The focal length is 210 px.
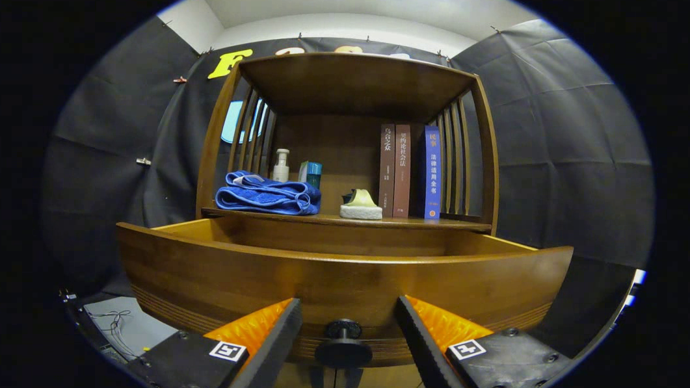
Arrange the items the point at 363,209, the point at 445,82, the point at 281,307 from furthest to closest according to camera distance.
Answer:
the point at 445,82 → the point at 363,209 → the point at 281,307

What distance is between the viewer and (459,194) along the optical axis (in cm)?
46.8

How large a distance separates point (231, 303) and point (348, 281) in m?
0.096

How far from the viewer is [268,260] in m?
0.129

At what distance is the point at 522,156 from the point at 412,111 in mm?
568

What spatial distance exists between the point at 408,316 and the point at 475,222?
0.345m

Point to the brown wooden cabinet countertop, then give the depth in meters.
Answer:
(384, 222), 0.317 meters

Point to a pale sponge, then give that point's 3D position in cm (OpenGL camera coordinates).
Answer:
[360, 205], at (2.6, -2.3, -36.1)

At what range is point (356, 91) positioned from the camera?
51.8cm

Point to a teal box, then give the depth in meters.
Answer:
[311, 173], 0.545 meters

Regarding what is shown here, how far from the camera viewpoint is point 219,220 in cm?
33.4

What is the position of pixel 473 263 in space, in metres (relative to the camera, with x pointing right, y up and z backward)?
(0.097, -0.058, -0.131)

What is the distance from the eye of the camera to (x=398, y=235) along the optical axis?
390 millimetres

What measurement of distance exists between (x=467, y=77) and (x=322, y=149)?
1.635 ft

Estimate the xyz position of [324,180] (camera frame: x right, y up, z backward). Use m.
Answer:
(-0.064, 0.050, -0.673)

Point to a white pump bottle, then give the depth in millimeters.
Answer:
(280, 165), 554 millimeters

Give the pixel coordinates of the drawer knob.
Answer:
(343, 344)

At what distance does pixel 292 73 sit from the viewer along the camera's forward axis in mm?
423

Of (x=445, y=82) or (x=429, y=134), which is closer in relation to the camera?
(x=445, y=82)

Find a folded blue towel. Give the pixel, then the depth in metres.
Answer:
(268, 195), 0.338 metres

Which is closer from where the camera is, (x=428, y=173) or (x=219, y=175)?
(x=428, y=173)

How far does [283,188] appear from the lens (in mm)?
370

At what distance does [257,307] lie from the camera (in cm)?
12.7
